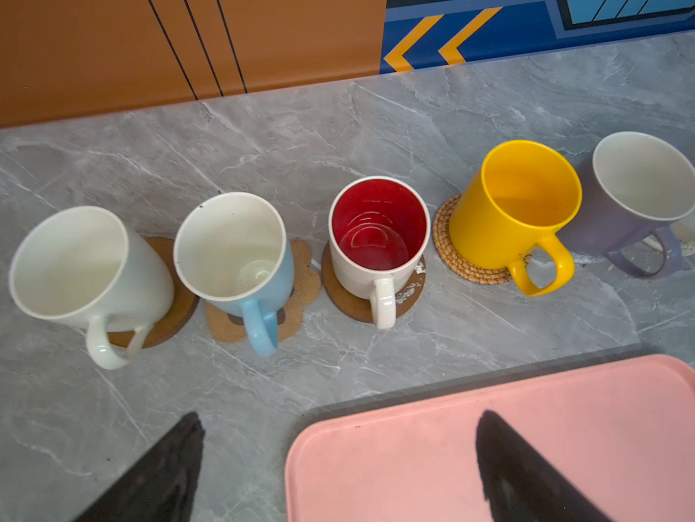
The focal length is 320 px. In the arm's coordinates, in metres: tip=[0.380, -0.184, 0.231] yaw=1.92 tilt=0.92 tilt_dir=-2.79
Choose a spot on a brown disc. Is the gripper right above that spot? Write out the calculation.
Brown disc: at (345, 300)
Where the gripper would land: (335, 421)
Offset right in the picture ~ 0.009 m
Offset up in the picture ~ 0.102 m
Picture right, in the arm's axes = (cos(yaw), sin(yaw)) = (cos(1.92), sin(1.92)) = (-0.342, 0.940)
Picture up, in the arm's axes = (-sin(yaw), cos(yaw)) = (-0.940, -0.342)
Move = offset right * picture right + offset up * picture up = 0.009 * (-0.342, 0.940) + 0.102 * (-0.940, -0.342) = (-0.099, -0.026) m
New position = tip + move = (0.380, -0.184) + (-0.099, -0.026) = (0.281, -0.210) m
Distance to move = sqrt((-0.099)**2 + (-0.026)**2) = 0.102 m
Lined up (within 0.02 m)? 0.102 >= 0.02, so no
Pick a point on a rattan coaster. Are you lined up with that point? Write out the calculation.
Rattan coaster: at (443, 238)
Where the gripper would land: (335, 421)
Offset right in the picture ~ 0.119 m
Offset up in the picture ~ 0.169 m
Picture right, in the arm's axes = (cos(yaw), sin(yaw)) = (cos(1.92), sin(1.92)) = (-0.342, 0.940)
Picture up, in the arm's axes = (-sin(yaw), cos(yaw)) = (-0.940, -0.342)
Move = offset right * picture right + offset up * picture up = 0.119 * (-0.342, 0.940) + 0.169 * (-0.940, -0.342) = (-0.200, 0.054) m
New position = tip + move = (0.380, -0.184) + (-0.200, 0.054) = (0.180, -0.130) m
Distance to move = sqrt((-0.200)**2 + 0.054**2) = 0.207 m
Lined up (within 0.02 m)? 0.207 >= 0.02, so no
